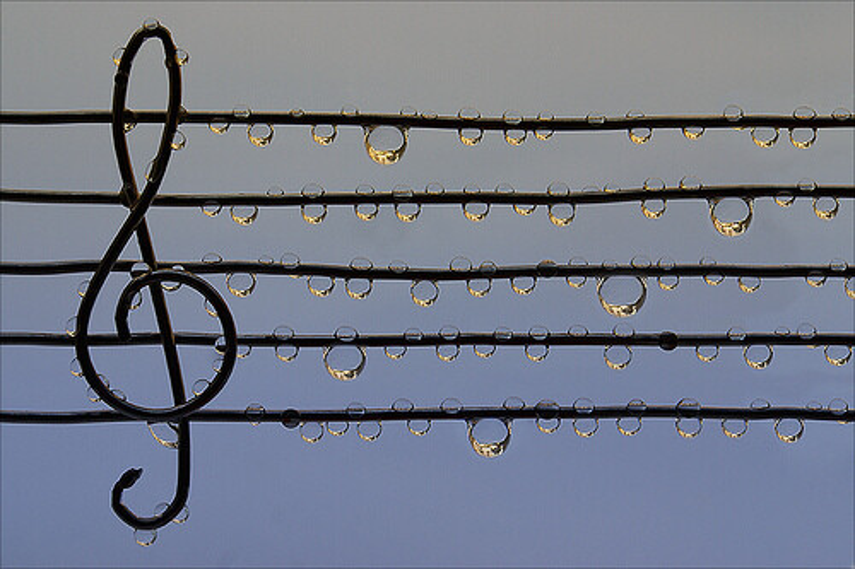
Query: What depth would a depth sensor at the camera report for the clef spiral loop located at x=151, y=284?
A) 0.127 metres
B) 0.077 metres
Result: A)
